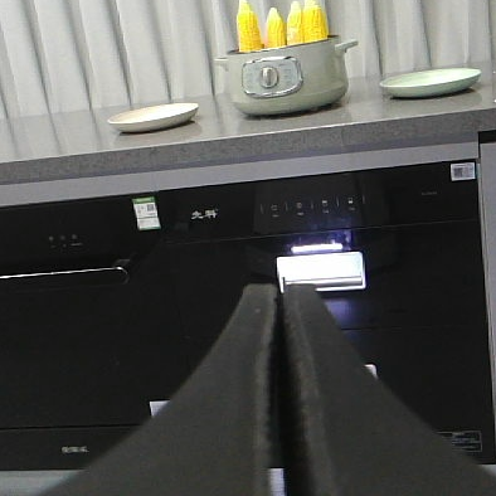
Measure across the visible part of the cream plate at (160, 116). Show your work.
True size ~ 17.8 cm
Opposite edges: (110, 124), (195, 112)
Size in the image = sqrt((195 - 110)**2 + (124 - 112)**2) = 86 px
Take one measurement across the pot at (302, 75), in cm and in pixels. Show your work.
True size ~ 24.0 cm
Opposite edges: (227, 87), (344, 69)
Size in the image = sqrt((344 - 227)**2 + (87 - 69)**2) = 118 px
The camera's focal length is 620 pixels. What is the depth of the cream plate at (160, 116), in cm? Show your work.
Depth = focal length * true size / size in the image = 620 * 17.8 / 86 = 128.3 cm
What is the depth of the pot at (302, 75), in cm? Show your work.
Depth = focal length * true size / size in the image = 620 * 24.0 / 118 = 126.1 cm
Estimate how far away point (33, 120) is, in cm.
177.0
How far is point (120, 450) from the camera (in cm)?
6.4
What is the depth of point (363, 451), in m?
0.07
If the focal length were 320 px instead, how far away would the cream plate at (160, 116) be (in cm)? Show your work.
Depth = focal length * true size / size in the image = 320 * 17.8 / 86 = 66.2 cm
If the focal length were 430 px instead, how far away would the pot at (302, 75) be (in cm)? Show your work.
Depth = focal length * true size / size in the image = 430 * 24.0 / 118 = 87.5 cm
